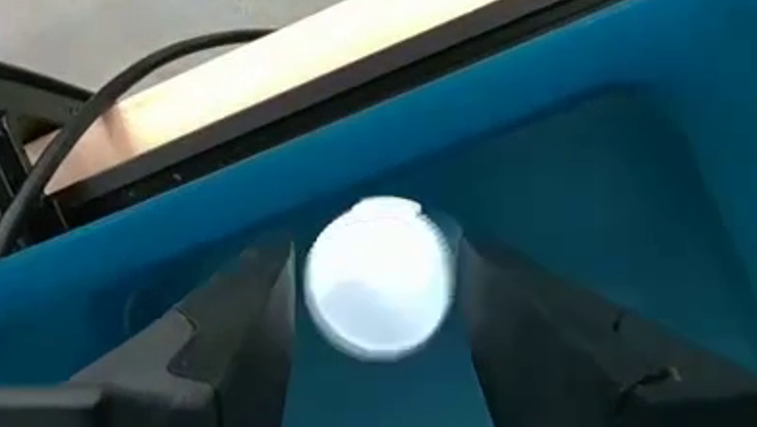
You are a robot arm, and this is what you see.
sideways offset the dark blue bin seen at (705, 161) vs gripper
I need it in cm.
right: 8.8 centimetres
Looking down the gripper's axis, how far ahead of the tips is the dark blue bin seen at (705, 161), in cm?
5.2 centimetres
